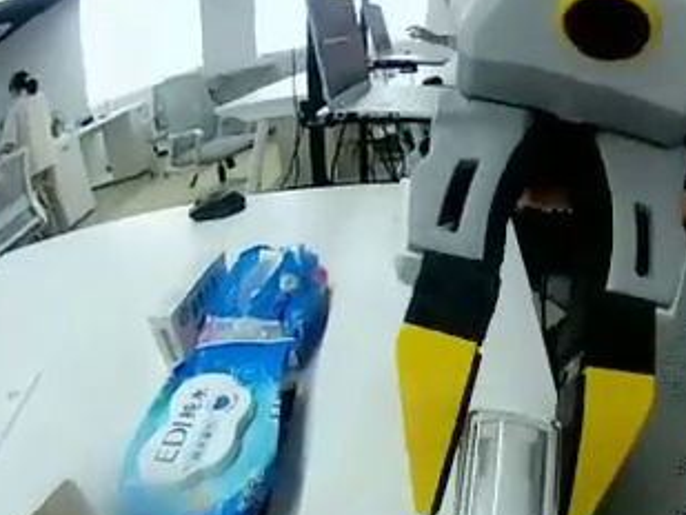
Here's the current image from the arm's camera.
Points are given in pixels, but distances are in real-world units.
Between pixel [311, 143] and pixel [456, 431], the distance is 0.944 meters.
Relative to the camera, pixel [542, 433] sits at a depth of 0.105 meters.
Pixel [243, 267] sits 0.449 meters from the camera.
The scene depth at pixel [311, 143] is 0.999 meters.
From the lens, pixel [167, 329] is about 0.405 meters away.
